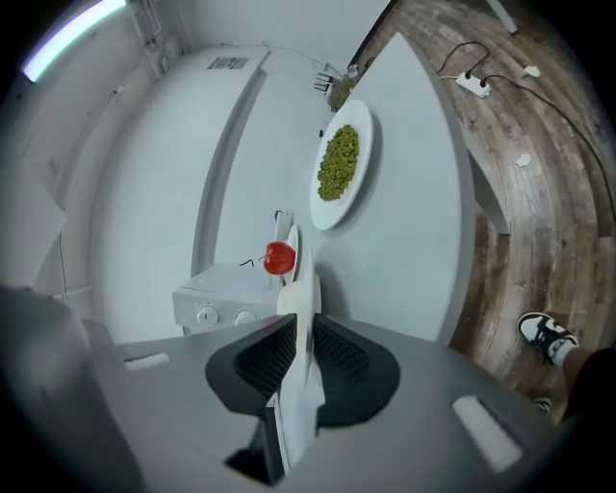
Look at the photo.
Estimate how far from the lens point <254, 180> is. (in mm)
I'd say 1342 mm.

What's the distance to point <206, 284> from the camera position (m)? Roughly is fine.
Point <206, 284> sits about 0.30 m away.

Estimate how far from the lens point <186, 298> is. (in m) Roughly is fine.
0.23 m, roughly.

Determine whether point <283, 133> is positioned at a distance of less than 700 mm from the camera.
No.

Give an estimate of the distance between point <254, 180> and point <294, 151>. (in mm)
About 549 mm apart.

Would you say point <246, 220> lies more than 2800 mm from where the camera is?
No.

